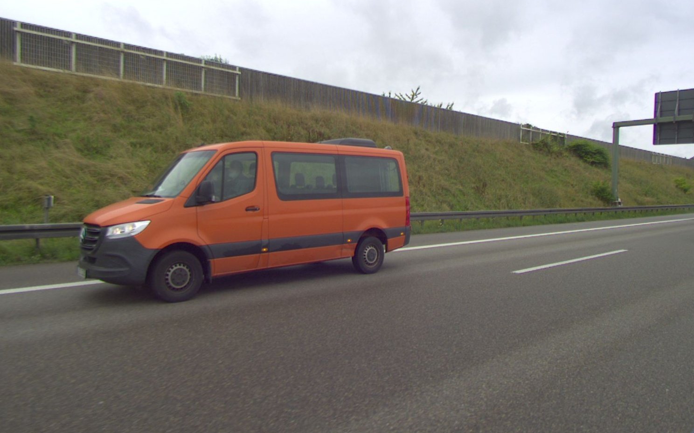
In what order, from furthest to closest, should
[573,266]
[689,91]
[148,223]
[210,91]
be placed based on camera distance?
1. [689,91]
2. [210,91]
3. [573,266]
4. [148,223]

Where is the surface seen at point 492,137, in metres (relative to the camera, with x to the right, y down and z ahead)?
(13.76, -7.27, 43.63)

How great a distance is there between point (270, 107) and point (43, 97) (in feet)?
36.8

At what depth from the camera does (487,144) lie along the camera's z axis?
1523 inches

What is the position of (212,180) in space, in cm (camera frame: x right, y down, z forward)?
(-210, -54, 720)

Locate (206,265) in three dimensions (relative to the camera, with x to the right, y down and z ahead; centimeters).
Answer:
(-200, 67, 664)

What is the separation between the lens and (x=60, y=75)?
19.3 metres

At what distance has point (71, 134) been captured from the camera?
16504 millimetres

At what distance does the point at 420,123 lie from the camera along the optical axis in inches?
1453

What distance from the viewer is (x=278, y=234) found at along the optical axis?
7.37 m

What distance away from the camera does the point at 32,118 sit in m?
15.9

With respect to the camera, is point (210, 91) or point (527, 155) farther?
point (527, 155)

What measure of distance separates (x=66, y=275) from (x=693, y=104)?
4442 cm

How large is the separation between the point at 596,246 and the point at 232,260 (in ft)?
35.3

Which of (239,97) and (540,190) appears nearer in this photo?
(239,97)

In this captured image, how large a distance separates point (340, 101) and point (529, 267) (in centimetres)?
2382

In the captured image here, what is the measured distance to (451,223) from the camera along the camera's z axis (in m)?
20.3

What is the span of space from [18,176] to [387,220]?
1189cm

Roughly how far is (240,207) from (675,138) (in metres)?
42.4

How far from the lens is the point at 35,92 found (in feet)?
58.3

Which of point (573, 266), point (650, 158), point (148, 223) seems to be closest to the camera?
point (148, 223)

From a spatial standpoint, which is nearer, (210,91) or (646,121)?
(210,91)

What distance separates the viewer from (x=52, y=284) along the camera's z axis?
7.43m
